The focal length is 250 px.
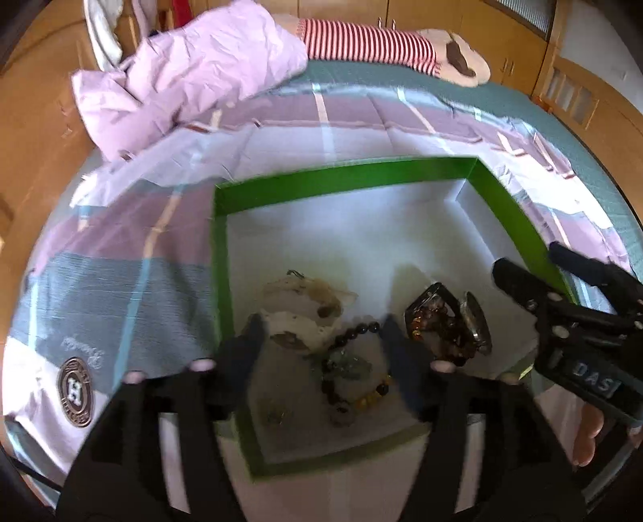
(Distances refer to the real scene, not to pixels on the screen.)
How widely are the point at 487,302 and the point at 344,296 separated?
14.9cm

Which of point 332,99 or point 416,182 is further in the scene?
point 332,99

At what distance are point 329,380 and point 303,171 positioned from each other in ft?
0.537

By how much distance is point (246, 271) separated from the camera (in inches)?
8.61

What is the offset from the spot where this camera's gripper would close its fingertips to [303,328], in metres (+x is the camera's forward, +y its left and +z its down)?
(0.025, 0.012, 0.013)

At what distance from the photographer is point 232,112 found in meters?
0.380

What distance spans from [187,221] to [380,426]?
0.276 metres

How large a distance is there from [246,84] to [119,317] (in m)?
0.476

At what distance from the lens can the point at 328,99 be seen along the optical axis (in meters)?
0.431

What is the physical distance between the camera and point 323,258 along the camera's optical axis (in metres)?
0.228

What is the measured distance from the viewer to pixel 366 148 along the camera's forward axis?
1.091 ft

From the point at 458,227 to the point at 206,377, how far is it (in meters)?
0.279

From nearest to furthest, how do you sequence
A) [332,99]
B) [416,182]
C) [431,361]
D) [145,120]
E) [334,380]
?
[431,361]
[334,380]
[416,182]
[145,120]
[332,99]

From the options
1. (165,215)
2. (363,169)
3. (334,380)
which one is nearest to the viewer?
(334,380)

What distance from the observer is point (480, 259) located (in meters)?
0.231

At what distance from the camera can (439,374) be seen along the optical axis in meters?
0.071

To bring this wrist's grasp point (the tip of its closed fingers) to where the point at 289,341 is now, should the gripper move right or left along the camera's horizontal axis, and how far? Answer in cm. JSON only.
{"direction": "left", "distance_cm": 2.2}

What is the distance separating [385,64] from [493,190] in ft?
2.543

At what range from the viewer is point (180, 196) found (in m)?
0.273

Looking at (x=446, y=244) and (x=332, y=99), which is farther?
(x=332, y=99)

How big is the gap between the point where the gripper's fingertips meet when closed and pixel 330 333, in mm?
38

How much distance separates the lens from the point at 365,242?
239mm

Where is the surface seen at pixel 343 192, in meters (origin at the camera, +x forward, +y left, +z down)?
(0.222, -0.020, -0.058)

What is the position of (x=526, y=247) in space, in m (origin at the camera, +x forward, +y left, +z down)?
(0.182, -0.202, -0.008)

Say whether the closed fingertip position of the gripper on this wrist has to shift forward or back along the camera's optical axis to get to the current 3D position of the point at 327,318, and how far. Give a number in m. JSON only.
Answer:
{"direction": "forward", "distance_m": 0.047}

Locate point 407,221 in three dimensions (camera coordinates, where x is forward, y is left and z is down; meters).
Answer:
(0.254, -0.093, -0.038)

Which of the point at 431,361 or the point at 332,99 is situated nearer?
the point at 431,361
